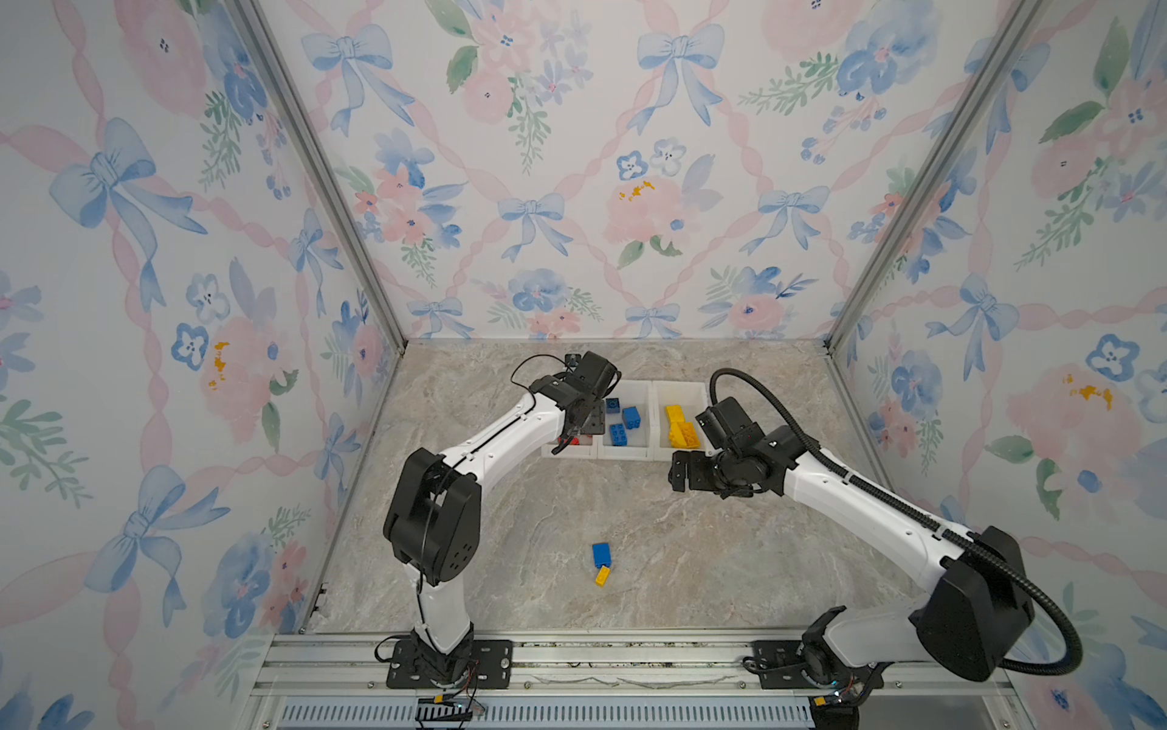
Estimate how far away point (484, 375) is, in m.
1.16
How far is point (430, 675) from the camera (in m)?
0.69
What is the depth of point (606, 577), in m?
0.83
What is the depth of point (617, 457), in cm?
99.4
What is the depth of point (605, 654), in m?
0.77
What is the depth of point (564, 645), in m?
0.79
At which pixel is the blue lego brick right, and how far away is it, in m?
(631, 415), 1.052 m
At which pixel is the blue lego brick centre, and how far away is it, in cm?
(603, 555), 87.0 cm
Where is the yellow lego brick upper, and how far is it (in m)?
(676, 415), 1.060 m
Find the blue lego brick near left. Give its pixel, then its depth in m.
(619, 438), 1.018 m
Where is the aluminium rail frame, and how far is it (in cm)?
(577, 682), 74.4 cm
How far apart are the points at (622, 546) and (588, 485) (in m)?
0.15
